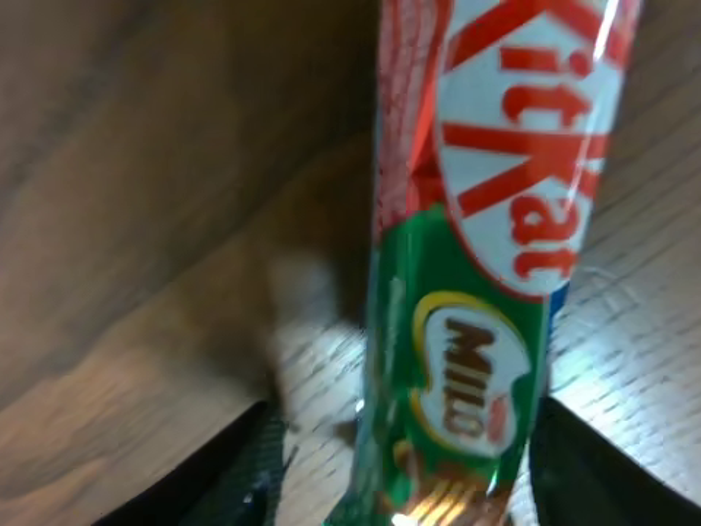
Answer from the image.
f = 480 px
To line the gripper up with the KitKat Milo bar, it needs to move 10 millimeters to the right.
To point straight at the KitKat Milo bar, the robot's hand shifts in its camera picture up.
